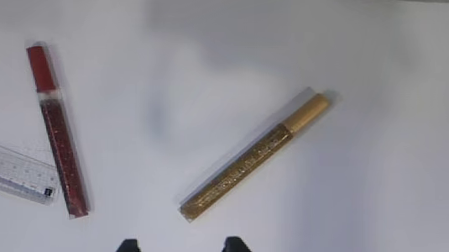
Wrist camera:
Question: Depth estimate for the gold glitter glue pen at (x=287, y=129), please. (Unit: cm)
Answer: It's about 28.7 cm away.

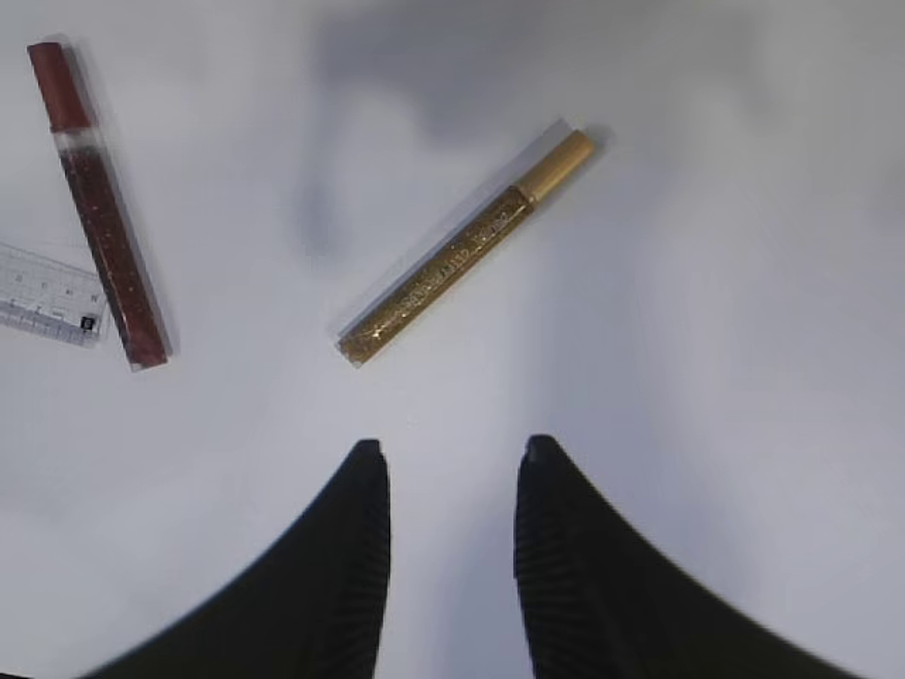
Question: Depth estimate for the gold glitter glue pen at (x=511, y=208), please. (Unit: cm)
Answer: It's about 27.3 cm away.

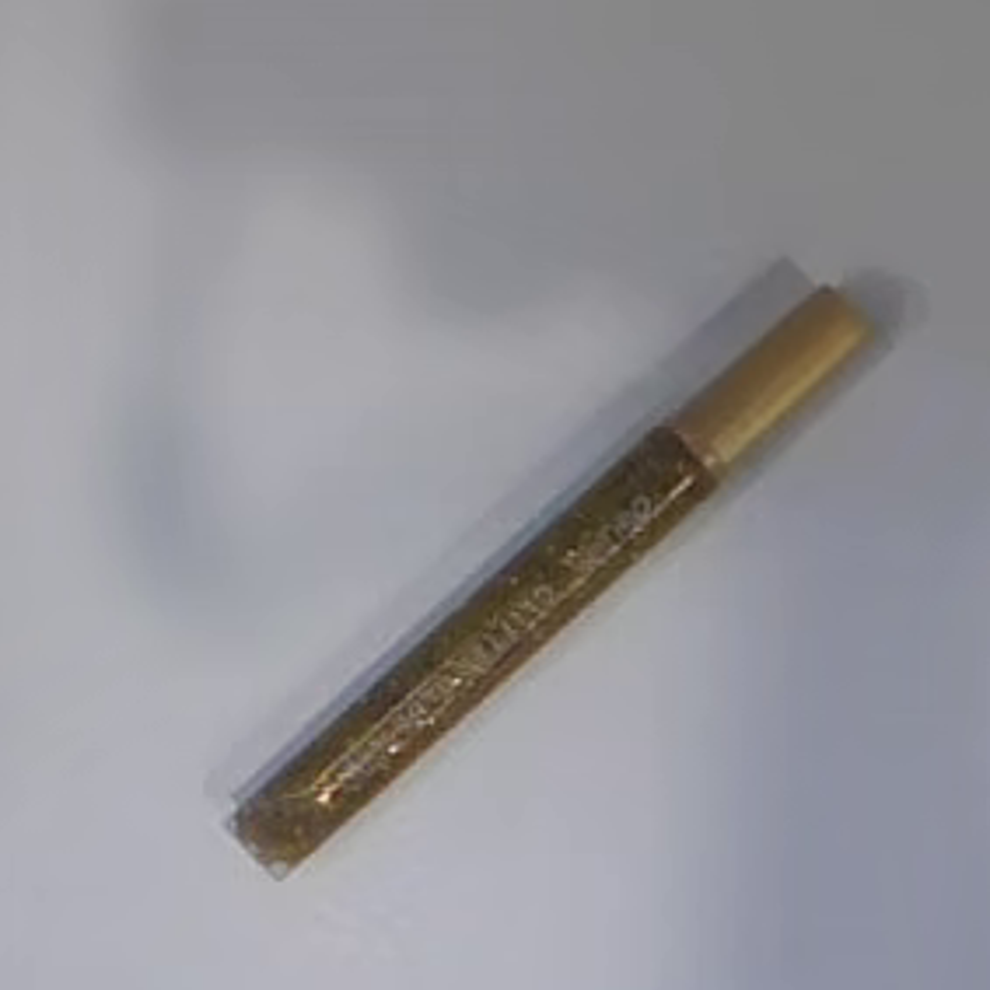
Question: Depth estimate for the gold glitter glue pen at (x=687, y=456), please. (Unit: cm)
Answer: It's about 27.1 cm away.

